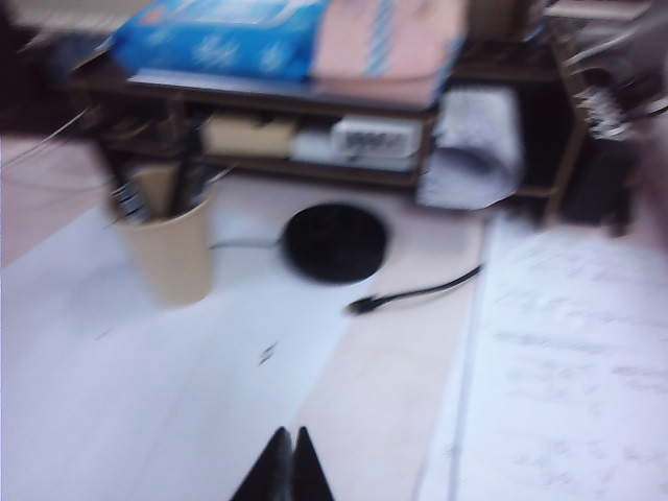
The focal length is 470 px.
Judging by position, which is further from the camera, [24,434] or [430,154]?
[430,154]

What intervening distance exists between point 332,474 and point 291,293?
0.16m

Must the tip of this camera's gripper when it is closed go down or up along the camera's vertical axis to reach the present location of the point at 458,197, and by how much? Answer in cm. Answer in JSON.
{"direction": "up", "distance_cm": 8.3}

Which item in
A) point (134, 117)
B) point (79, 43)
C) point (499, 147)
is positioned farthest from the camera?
point (79, 43)

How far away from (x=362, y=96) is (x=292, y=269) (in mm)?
166

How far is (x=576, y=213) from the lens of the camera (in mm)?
469

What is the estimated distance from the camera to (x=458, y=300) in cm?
39.9

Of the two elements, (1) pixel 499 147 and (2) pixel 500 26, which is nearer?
(1) pixel 499 147

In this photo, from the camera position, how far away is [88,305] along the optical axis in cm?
39.5

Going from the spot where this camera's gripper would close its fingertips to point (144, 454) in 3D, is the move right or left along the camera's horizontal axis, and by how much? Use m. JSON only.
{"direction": "left", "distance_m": 0.113}

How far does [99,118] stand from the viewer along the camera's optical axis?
49.5cm

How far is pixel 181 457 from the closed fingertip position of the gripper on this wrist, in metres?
0.24

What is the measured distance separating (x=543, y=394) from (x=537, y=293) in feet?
0.33

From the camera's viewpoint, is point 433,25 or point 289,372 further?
point 433,25

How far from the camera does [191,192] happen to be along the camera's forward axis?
0.35 metres

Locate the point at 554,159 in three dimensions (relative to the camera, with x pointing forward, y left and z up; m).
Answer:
(0.442, -0.199, 0.083)

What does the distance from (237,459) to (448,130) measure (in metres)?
0.30

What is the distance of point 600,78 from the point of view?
23.60 inches

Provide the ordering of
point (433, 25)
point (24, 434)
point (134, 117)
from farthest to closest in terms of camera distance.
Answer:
point (134, 117) > point (433, 25) > point (24, 434)

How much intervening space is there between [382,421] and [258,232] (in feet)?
0.75

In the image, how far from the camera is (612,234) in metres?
0.47

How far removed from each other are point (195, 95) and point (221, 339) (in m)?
0.24

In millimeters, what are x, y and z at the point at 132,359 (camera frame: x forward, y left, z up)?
(353, 154, -82)

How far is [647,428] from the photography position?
0.31 metres

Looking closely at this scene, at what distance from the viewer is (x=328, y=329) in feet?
1.23

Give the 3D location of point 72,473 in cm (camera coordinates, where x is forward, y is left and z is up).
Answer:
(28.8, 16.2, -13.6)

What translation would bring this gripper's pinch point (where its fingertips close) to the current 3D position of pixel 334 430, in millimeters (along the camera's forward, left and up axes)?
(215, -5, -81)
